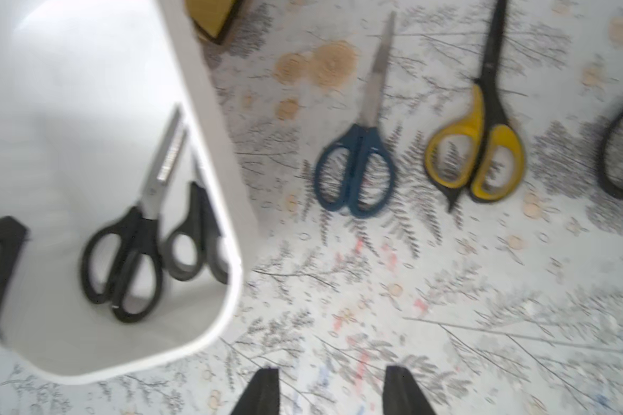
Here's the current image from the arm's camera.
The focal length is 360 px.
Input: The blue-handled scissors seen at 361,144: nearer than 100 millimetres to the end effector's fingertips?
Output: no
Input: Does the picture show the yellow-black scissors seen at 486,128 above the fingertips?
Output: Yes.
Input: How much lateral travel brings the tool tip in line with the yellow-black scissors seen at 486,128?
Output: 11.0 centimetres to the right, roughly.
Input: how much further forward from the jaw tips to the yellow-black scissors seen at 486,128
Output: Approximately 18.5 centimetres.
